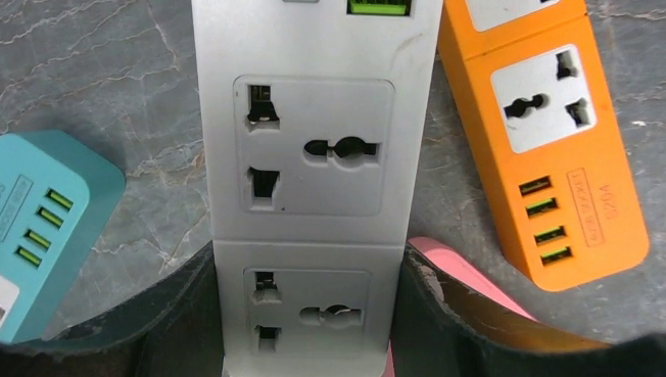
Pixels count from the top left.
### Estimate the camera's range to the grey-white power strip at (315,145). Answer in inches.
4.0 inches.

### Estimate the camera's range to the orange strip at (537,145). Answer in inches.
6.9 inches.

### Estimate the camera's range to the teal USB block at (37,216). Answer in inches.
7.3 inches.

